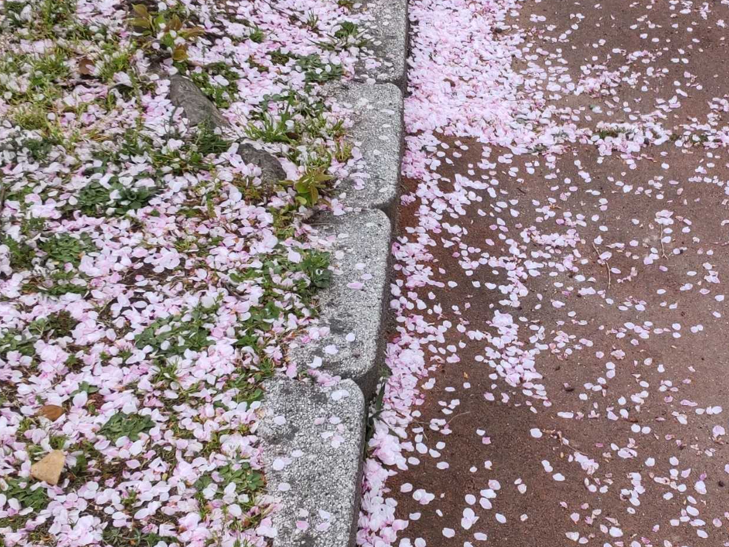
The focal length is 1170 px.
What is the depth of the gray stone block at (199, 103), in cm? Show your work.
Endpoints: (174, 74), (223, 133)
Physical span: about 26.3 cm
Span in pixels = sqrt((223 - 174)^2 + (133 - 74)^2) = 77 px
Depth = focal length * physical span / span in pixels = 1170 * 26.3 / 77 = 399.6 cm
